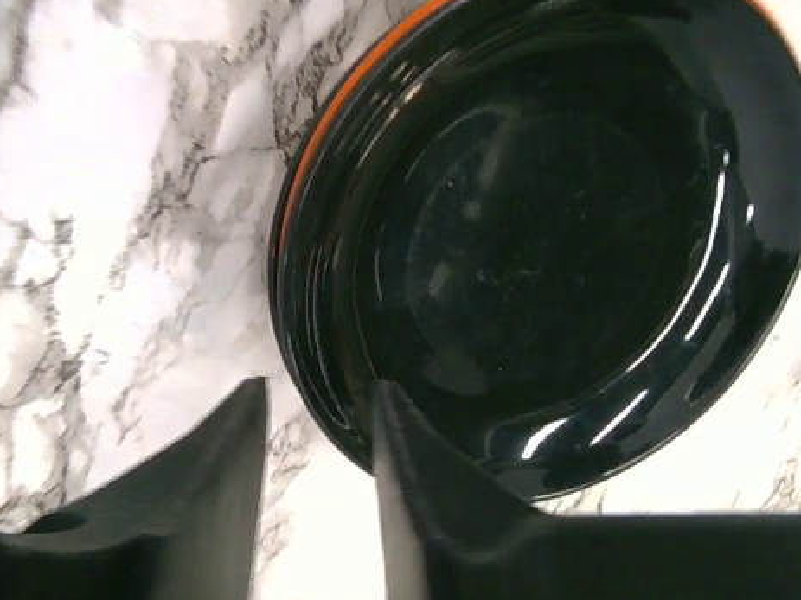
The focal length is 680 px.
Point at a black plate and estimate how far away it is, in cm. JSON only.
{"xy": [549, 197], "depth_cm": 18.2}
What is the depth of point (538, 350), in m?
0.201
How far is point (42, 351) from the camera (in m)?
0.192
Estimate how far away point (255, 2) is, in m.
0.168
